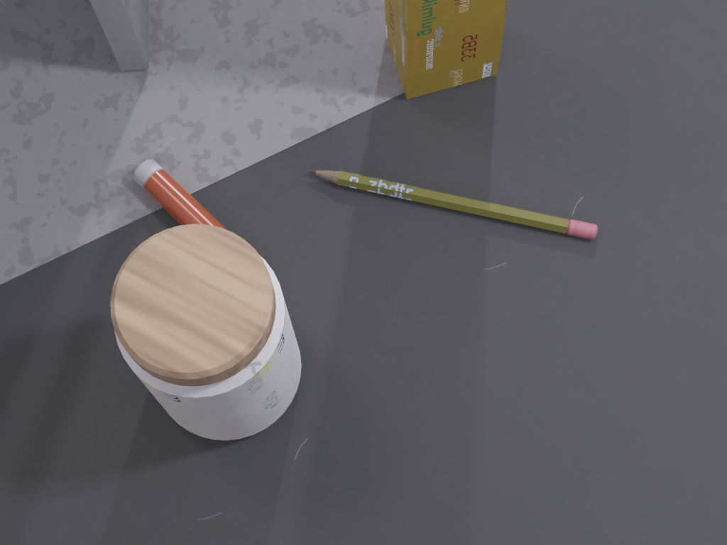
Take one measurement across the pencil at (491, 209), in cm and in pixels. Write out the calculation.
Physical size ≈ 14.0 cm
Edge pixels: (309, 171), (596, 232)
Size in the image = √((596 - 309)² + (232 - 171)²) = 293 px
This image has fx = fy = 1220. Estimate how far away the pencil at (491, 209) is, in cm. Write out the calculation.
Depth = focal length · physical size / size in the image = 1220 · 14.0 / 293 = 58.3 cm
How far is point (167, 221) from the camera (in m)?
0.589
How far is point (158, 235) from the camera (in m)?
0.471
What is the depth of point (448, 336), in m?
0.566
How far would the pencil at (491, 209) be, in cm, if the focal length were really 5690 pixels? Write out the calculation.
Depth = focal length · physical size / size in the image = 5690 · 14.0 / 293 = 271.9 cm
